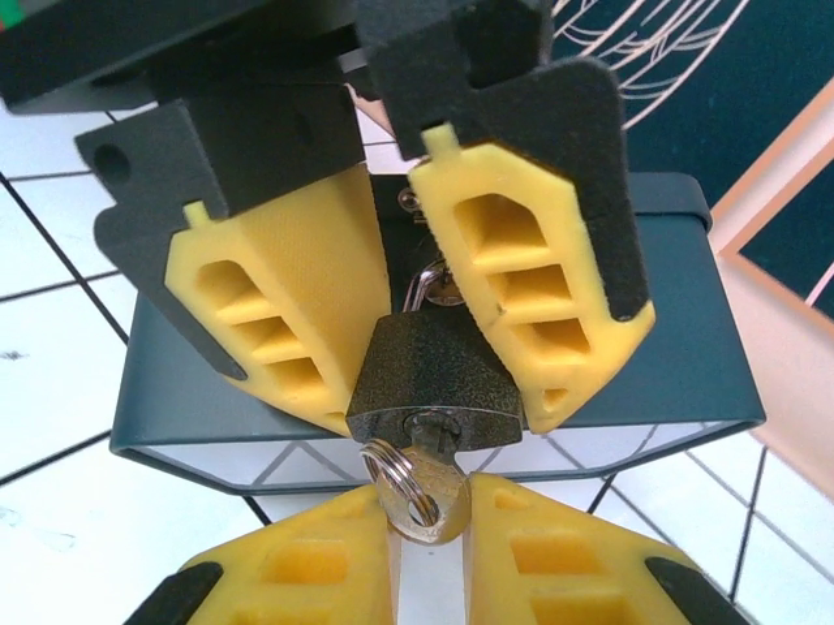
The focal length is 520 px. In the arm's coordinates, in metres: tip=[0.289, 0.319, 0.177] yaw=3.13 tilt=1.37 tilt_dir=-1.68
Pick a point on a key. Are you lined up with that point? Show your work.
Key: pixel (424, 494)
Spot straight below the gripper: (427, 507)
Offset right in the picture ≈ -0.005 m
Offset up in the picture ≈ -0.004 m
Picture right, in the arm's axes = (cos(yaw), sin(yaw)) = (cos(3.13), sin(3.13)) = (-1.000, 0.012)
Picture up, in the arm's axes = (-sin(yaw), cos(yaw)) = (-0.012, -1.000)
Move = offset right · picture right + offset up · picture up = -0.005 · (-1.000, 0.012) + (-0.004) · (-0.012, -1.000) = (0.005, 0.004) m
New position = tip + move = (0.289, 0.319) + (0.005, 0.004) = (0.294, 0.323) m
Distance to move = √(0.005² + 0.004²) = 0.006 m
Lined up (within 0.02 m)? 0.006 < 0.02, so yes
